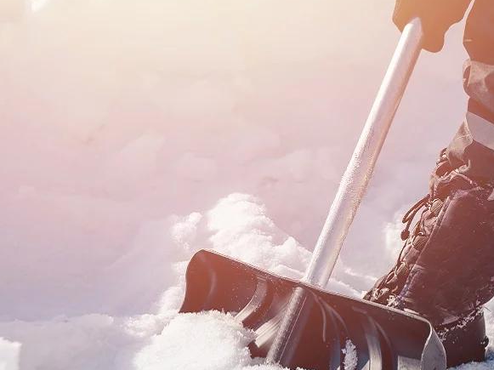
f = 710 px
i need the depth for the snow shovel ~118 centimetres
